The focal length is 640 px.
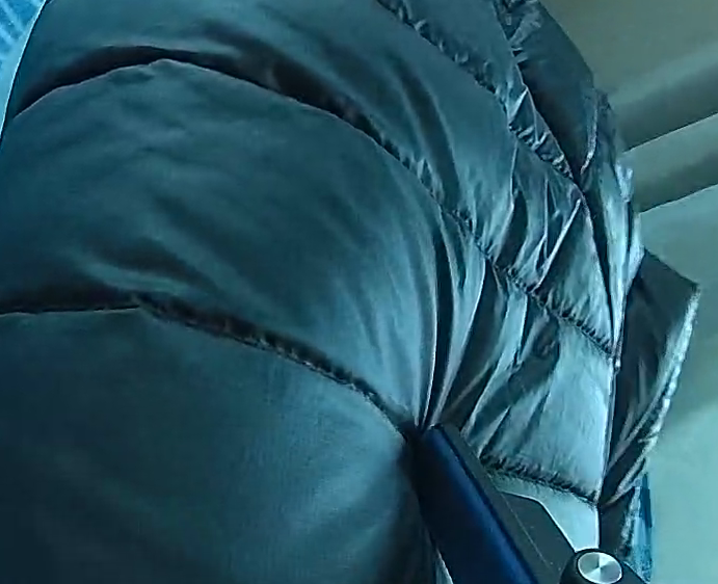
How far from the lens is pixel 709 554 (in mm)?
670

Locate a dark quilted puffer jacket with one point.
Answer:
(255, 226)

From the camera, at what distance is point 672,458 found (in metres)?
0.755

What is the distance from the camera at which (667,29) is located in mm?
978

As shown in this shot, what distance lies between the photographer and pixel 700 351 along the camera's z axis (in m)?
0.793
